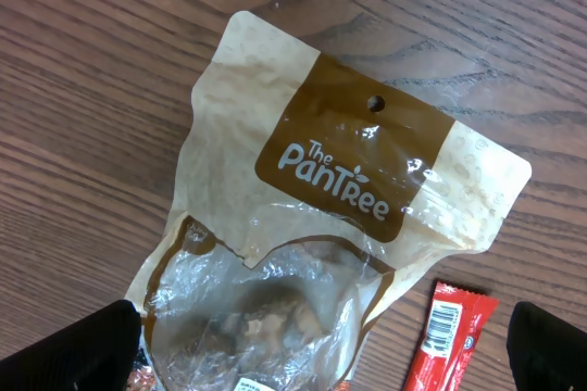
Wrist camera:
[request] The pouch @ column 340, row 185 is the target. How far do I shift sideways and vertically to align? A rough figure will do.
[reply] Right 1cm and up 1cm.
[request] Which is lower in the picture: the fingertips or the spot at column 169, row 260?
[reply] The fingertips.
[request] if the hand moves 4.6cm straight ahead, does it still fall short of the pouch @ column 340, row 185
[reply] Yes.
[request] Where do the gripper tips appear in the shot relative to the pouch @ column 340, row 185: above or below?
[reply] Below.
